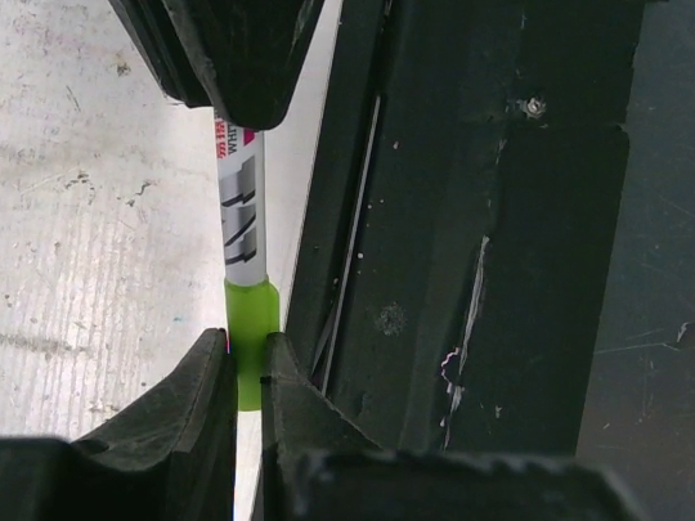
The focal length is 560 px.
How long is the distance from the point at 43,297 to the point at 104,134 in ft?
0.27

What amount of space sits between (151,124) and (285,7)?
18.2cm

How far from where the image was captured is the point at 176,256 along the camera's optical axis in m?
0.26

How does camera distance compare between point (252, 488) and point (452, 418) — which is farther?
point (452, 418)

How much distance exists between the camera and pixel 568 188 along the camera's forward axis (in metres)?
0.30

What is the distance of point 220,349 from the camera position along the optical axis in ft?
0.41

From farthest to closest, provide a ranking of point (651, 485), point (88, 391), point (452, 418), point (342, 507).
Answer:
1. point (651, 485)
2. point (452, 418)
3. point (88, 391)
4. point (342, 507)

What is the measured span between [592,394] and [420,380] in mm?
93

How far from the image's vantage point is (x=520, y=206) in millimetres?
298

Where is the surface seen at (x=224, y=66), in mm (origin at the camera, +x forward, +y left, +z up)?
(90, 20, 32)

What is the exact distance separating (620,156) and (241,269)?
0.834 feet

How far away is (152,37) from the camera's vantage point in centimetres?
9.9

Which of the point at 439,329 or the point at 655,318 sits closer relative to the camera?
the point at 439,329

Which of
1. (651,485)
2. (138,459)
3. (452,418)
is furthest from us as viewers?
(651,485)

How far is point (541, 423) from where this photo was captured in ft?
0.98

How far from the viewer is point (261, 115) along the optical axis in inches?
3.93

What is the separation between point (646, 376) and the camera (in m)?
0.32

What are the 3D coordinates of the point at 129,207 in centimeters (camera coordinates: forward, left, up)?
(25.0, 10.2, 2.5)

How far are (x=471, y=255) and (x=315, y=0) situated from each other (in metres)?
0.21

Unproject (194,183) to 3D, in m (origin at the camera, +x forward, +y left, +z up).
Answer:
(0.258, 0.073, 0.037)

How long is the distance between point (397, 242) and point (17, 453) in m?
0.26

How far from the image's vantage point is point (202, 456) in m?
0.08

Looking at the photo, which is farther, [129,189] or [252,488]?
[129,189]
